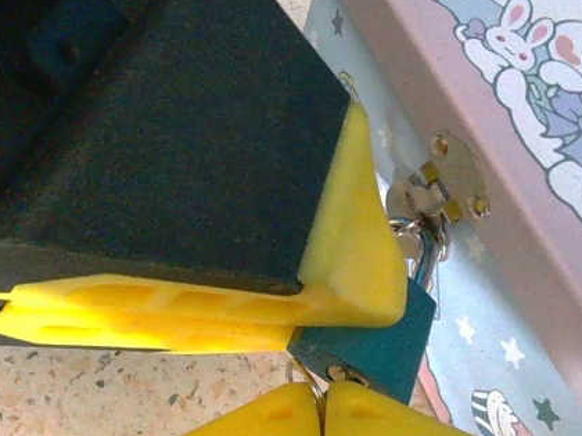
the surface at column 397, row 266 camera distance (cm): 9
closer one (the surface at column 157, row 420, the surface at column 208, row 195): surface at column 208, row 195
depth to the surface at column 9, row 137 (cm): 6
